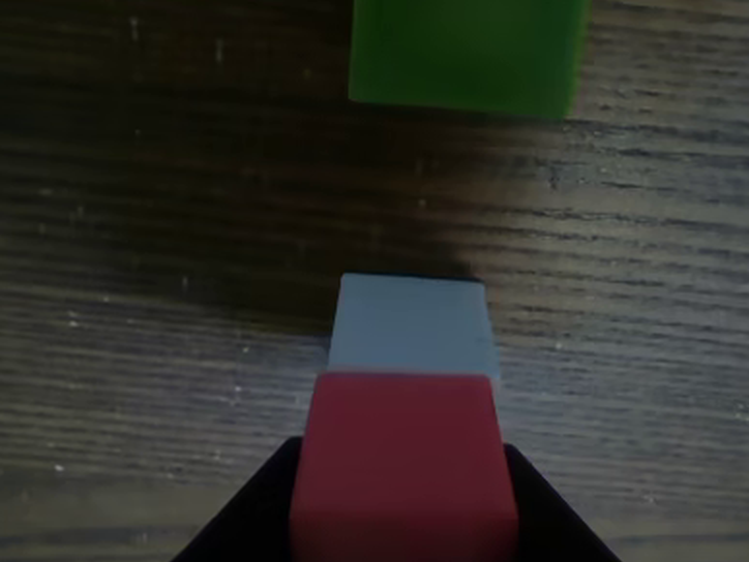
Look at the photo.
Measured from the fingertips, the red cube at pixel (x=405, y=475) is 2 centimetres away.
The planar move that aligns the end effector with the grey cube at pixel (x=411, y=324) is 0 centimetres to the right and 2 centimetres up.
